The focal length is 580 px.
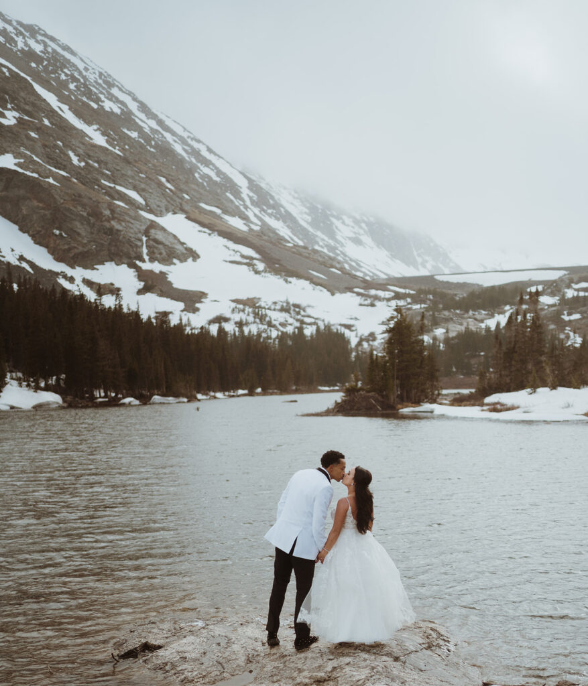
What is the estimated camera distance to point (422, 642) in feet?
27.5

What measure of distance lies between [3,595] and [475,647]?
8.68 m

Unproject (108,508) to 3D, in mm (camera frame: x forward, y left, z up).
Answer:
(19422, 6257, -5568)

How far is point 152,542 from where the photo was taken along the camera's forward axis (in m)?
15.4

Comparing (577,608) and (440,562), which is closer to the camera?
(577,608)

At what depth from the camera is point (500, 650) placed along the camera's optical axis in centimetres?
863

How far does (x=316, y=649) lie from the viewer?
7949 mm

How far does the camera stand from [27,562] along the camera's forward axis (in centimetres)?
1330

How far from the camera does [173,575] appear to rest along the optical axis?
499 inches

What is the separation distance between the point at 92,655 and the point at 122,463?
22.4 meters

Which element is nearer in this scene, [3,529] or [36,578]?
[36,578]

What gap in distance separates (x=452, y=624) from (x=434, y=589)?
1.92 m

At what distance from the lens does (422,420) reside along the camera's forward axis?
60531 mm

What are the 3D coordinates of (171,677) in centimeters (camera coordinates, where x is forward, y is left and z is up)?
(754, 160, -438)

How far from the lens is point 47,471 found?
2661cm

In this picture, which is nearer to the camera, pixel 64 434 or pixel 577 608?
pixel 577 608

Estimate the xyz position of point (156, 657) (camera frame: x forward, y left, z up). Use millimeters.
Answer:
(8109, 1933, -4428)

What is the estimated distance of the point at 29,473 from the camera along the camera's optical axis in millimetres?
25922

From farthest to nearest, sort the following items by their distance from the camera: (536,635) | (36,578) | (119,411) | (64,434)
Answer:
(119,411)
(64,434)
(36,578)
(536,635)

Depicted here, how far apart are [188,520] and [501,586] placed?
9711 millimetres

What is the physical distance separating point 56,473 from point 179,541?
1318 cm

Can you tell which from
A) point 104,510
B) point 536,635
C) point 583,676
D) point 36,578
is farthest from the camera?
point 104,510

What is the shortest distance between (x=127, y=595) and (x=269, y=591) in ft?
9.12
